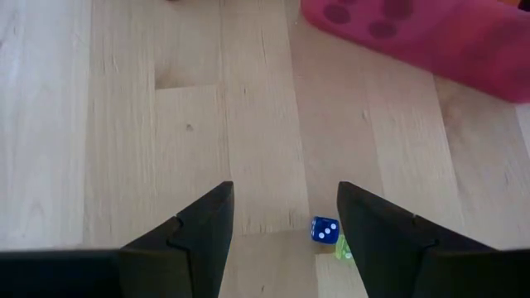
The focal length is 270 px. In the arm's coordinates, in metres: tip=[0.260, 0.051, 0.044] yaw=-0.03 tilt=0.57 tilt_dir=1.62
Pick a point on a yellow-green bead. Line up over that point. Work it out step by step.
Yellow-green bead: pixel (339, 247)
Where the gripper would land: (285, 199)
Gap right in the picture: about 0.031 m
Gap up in the picture: about -0.028 m
Picture right, in the arm's axes = (cos(yaw), sin(yaw)) = (cos(-0.03), sin(-0.03)) = (1.000, -0.030)
Picture up, in the arm's axes = (-sin(yaw), cos(yaw)) = (0.030, 1.000)
Move = gap right * picture right + gap up * picture up = 0.031 * (1.000, -0.030) + (-0.028) * (0.030, 1.000) = (0.030, -0.029) m
Target = tip + move = (0.260, 0.051) + (0.030, -0.029) = (0.290, 0.022) m
Length of the move = sqrt(0.030^2 + (-0.029)^2) = 0.042 m
Lined up before the move (within 0.02 m)? 0.042 >= 0.02, so no
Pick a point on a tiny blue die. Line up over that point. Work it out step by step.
Tiny blue die: pixel (325, 229)
Where the gripper would land: (285, 199)
Gap right in the picture: about 0.023 m
Gap up in the picture: about -0.017 m
Picture right, in the arm's axes = (cos(yaw), sin(yaw)) = (cos(-0.03), sin(-0.03)) = (1.000, -0.030)
Picture up, in the arm's axes = (-sin(yaw), cos(yaw)) = (0.030, 1.000)
Move = gap right * picture right + gap up * picture up = 0.023 * (1.000, -0.030) + (-0.017) * (0.030, 1.000) = (0.022, -0.018) m
Target = tip + move = (0.260, 0.051) + (0.022, -0.018) = (0.282, 0.033) m
Length of the move = sqrt(0.022^2 + (-0.018)^2) = 0.028 m
Lined up before the move (within 0.02 m)? 0.028 >= 0.02, so no
